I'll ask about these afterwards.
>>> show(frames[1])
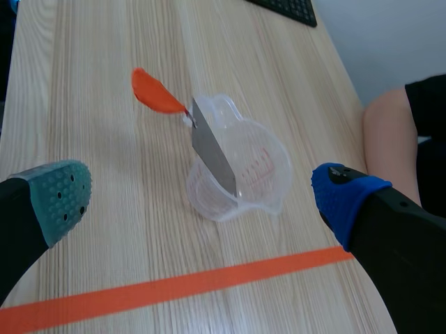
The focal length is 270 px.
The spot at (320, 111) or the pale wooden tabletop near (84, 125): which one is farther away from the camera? It's the spot at (320, 111).
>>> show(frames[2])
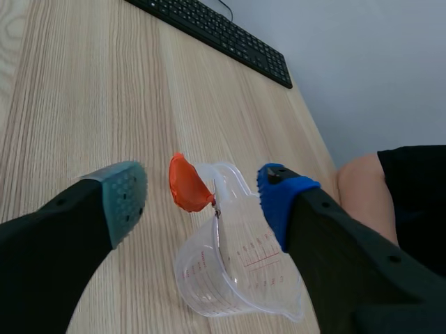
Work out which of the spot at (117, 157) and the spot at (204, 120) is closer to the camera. I'd say the spot at (117, 157).
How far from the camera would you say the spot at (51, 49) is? Estimated at 11.4 inches.
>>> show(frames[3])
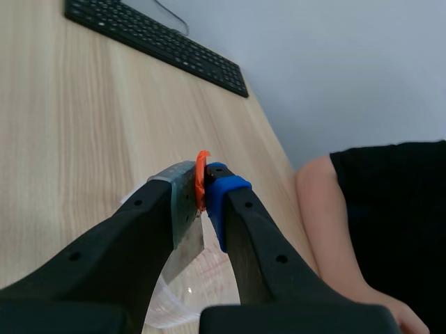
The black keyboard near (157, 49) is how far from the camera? It's 20.5 inches away.
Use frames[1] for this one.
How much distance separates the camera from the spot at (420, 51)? The depth is 26.7 inches.
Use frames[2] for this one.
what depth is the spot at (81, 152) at Maybe 9.9 inches.
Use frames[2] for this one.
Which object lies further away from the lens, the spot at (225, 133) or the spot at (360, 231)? I'd go with the spot at (225, 133).
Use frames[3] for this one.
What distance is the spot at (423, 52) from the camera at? Its depth is about 25.5 inches.
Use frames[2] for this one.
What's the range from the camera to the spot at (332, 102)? Maybe 30.2 inches.
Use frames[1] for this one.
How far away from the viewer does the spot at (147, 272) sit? It's roughly 9.9 inches from the lens.
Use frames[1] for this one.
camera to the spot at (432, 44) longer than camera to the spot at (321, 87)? Yes
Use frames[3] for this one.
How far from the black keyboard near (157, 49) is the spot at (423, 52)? Best guess: 24.5 inches.
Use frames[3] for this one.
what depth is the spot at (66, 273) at 2.3 inches, roughly.
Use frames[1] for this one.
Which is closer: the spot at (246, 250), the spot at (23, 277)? Looks like the spot at (23, 277).
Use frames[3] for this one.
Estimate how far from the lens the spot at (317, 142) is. The depth is 33.1 inches.
